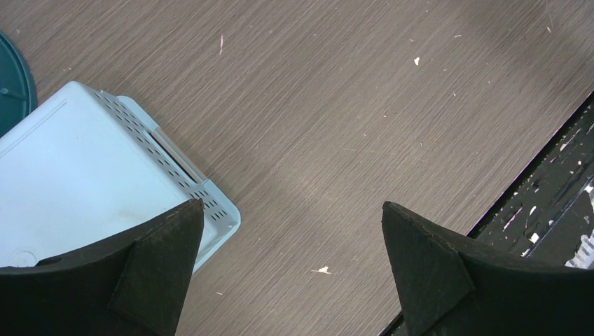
Relative to the gripper, how far over to the left or right is the small light-blue basket at (x=83, y=175)? A rough figure will do.
Left: 18 centimeters.

Estimate how much forward motion is left before the fingertips come level with the small light-blue basket at (x=83, y=175). A rough figure will do.
8 centimeters.

